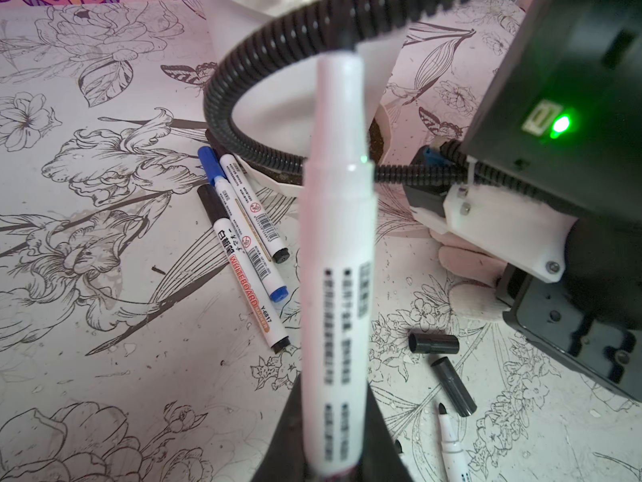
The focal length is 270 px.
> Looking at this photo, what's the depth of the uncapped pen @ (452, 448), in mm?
169 mm
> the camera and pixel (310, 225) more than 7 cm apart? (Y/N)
N
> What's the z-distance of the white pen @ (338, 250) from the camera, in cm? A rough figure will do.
4 cm
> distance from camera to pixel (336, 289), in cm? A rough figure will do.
5 cm
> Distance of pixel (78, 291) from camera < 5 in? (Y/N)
N
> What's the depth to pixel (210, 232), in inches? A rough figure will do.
9 in
